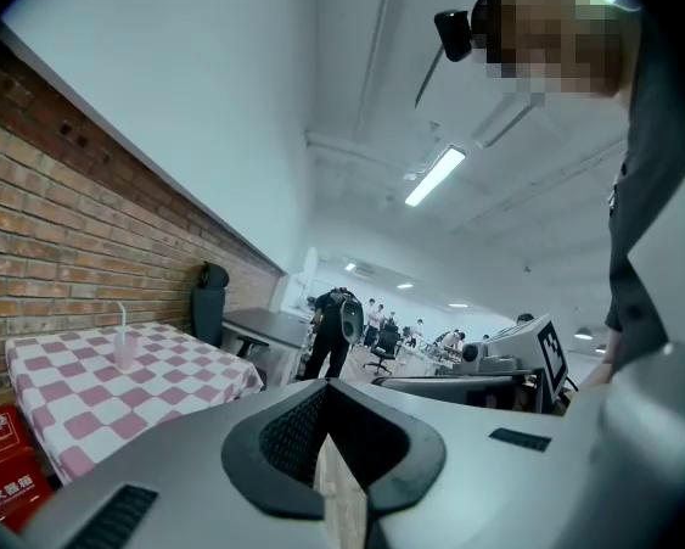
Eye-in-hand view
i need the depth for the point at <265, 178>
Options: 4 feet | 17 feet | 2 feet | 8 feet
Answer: 4 feet
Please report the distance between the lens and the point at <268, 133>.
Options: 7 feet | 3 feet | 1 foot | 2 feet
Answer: 3 feet
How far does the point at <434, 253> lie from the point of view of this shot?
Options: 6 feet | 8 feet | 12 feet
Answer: 12 feet
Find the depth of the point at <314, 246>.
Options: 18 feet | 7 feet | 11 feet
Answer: 11 feet
